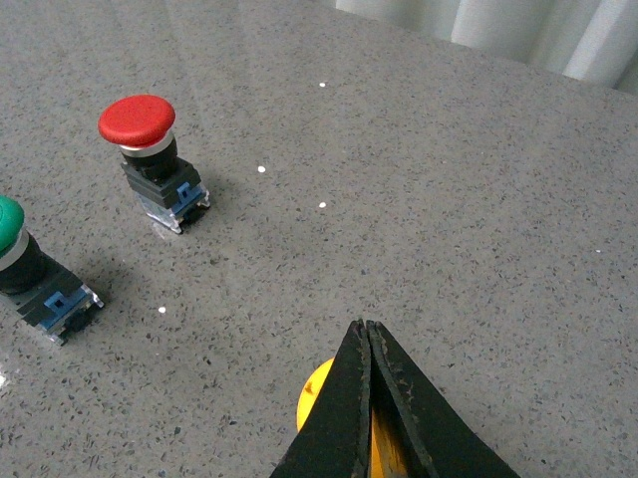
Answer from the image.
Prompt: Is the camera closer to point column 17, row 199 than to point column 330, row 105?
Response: Yes.

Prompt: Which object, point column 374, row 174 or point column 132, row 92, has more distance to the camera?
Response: Point column 132, row 92.

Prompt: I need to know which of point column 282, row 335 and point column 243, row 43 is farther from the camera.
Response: Point column 243, row 43.

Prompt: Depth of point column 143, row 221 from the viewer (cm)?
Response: About 25.1 centimetres.

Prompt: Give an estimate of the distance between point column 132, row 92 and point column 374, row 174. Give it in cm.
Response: About 22.1 centimetres.

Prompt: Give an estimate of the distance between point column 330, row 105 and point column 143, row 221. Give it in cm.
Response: About 16.8 centimetres.

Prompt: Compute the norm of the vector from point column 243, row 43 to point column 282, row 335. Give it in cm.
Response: About 29.6 centimetres.

